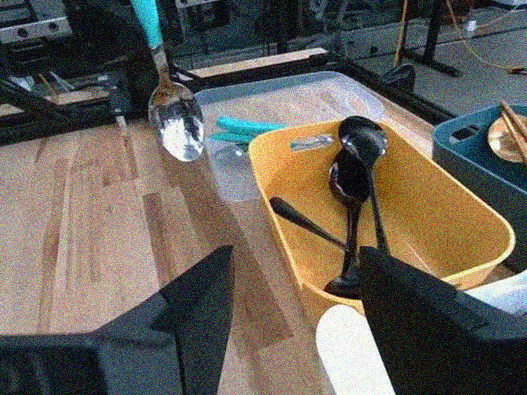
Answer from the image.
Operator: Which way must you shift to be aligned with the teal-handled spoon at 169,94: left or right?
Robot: left
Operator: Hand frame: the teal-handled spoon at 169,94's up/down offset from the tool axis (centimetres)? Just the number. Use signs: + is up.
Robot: 3.7
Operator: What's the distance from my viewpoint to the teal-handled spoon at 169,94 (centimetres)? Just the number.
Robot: 24.0
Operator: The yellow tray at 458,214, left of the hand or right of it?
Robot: right
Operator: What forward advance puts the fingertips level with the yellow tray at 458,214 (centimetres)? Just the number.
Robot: 15.1
